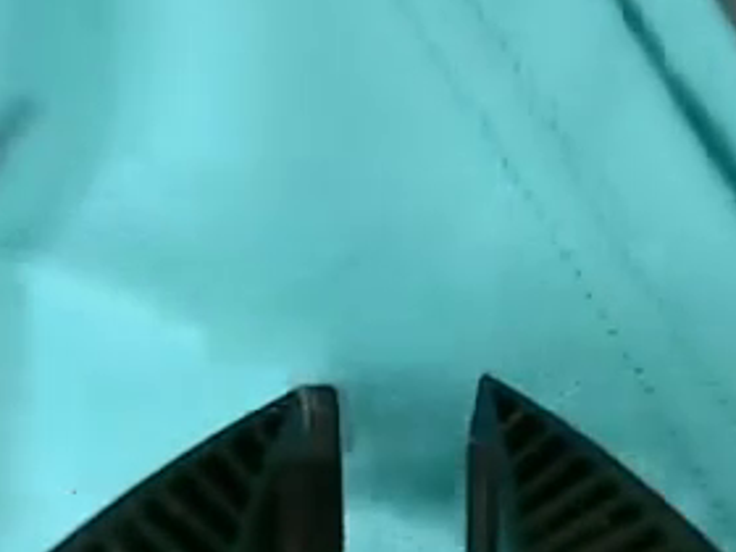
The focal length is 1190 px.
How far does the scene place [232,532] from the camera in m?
0.110

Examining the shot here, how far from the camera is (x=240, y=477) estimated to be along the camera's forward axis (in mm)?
116

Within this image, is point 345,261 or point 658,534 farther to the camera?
point 345,261

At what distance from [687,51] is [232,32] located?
0.173 ft

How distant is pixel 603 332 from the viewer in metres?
0.143

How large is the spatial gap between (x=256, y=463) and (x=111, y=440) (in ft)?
0.141

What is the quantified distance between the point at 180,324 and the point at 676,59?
0.224 feet

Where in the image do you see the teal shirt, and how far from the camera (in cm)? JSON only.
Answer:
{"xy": [101, 6], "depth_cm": 13.9}

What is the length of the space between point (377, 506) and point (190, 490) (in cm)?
4.2

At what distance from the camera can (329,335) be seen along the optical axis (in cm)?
14.6

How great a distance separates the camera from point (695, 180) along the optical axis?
0.139 m

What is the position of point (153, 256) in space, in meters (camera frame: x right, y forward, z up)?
(-0.026, 0.148, 0.002)

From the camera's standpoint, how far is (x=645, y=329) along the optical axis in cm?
14.3

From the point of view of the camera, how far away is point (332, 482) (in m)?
0.124

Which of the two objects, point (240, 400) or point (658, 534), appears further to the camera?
point (240, 400)

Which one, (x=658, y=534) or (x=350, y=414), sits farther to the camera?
(x=350, y=414)

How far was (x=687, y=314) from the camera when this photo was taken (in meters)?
0.143

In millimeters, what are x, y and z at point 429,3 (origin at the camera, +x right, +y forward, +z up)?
(7, 135, 31)
